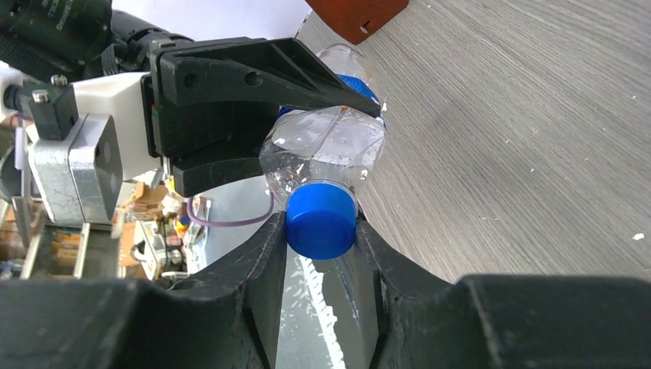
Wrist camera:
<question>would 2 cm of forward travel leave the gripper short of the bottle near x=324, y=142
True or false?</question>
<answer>true</answer>
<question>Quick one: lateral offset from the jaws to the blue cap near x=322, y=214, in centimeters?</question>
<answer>right 0.1 cm</answer>
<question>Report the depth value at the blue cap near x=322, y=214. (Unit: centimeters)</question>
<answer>12.9 cm</answer>
